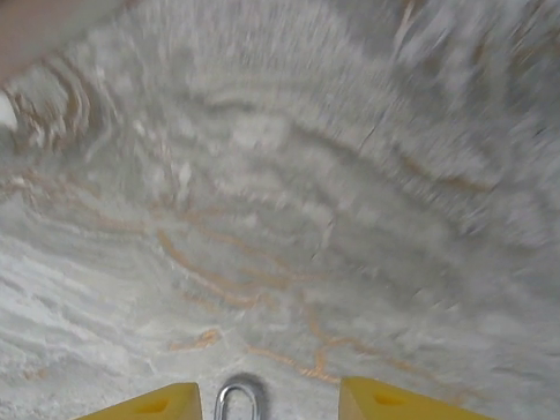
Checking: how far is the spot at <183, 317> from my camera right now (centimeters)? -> Around 18.8 centimeters
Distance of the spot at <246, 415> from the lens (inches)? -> Around 7.0 inches
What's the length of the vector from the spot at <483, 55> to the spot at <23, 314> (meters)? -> Around 0.226 meters
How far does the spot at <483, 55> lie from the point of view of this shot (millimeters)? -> Around 176 millimeters
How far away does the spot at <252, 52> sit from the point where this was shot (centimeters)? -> Around 19.5 centimeters
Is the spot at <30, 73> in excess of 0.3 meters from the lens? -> No
